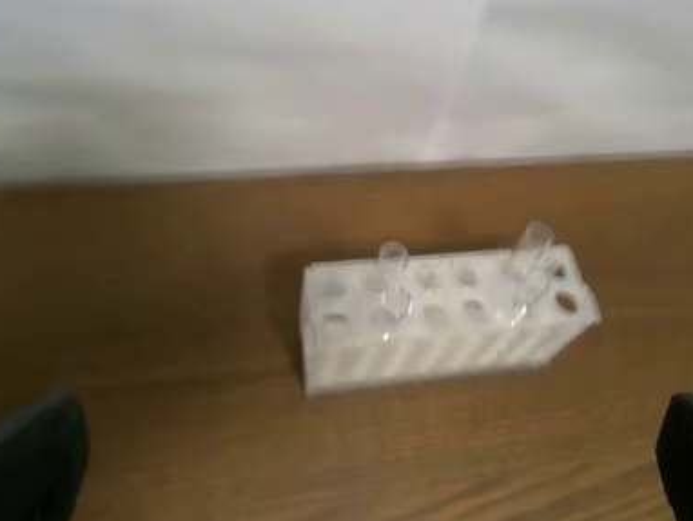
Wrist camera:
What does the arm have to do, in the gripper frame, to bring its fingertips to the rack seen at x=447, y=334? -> right: 34 millimetres / down: 158 millimetres / forward: 223 millimetres
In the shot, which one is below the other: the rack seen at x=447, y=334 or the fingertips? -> the fingertips
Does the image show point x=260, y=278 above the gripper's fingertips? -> yes
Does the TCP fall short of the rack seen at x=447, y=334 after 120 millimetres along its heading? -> yes
